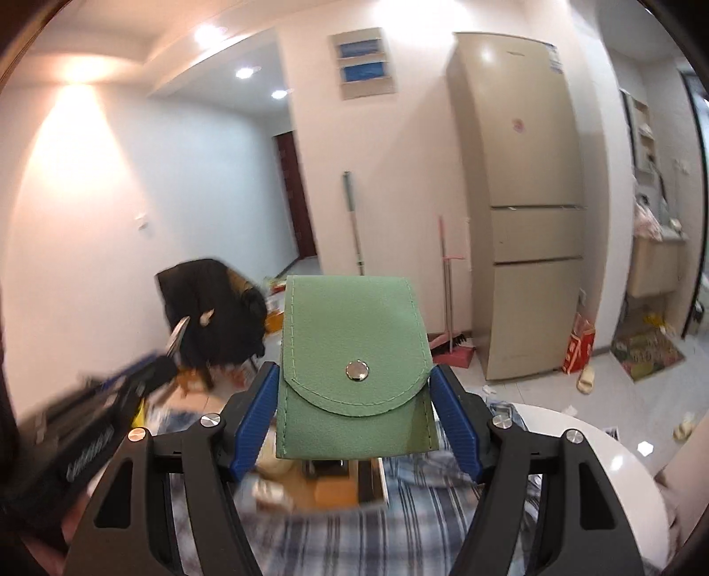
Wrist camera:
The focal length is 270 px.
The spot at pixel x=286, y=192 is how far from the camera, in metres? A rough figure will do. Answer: ~4.19 metres.
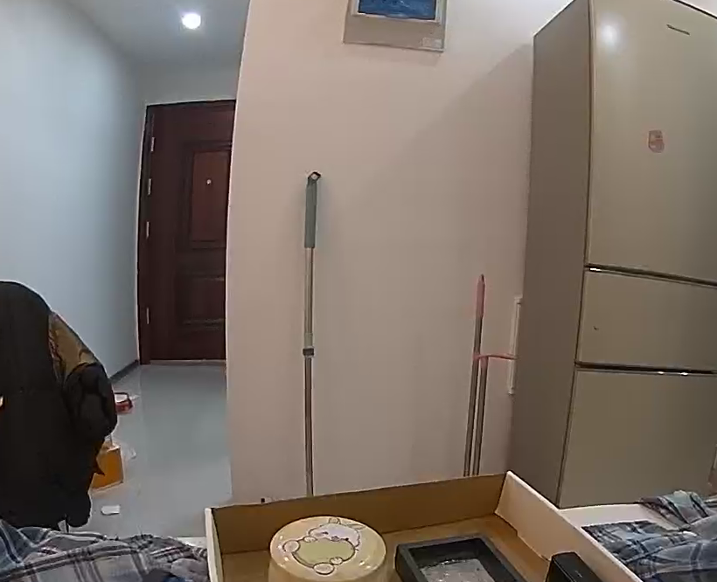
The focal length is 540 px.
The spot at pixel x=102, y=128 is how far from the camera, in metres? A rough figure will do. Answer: ~3.38 metres.
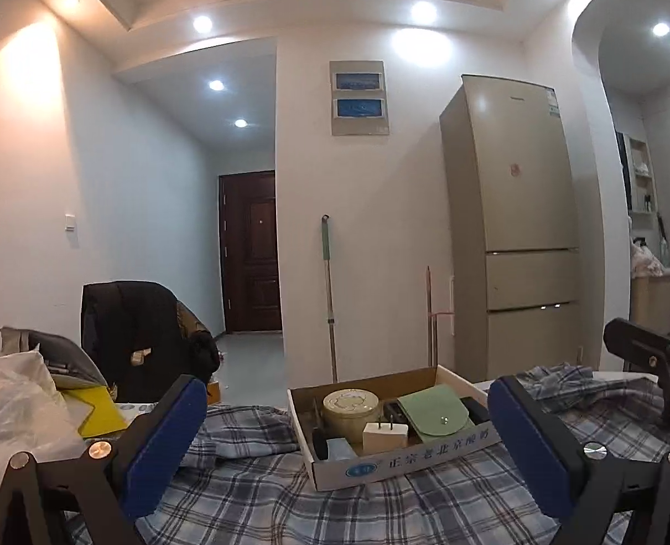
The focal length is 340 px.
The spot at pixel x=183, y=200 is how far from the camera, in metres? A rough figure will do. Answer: ~3.36 metres.
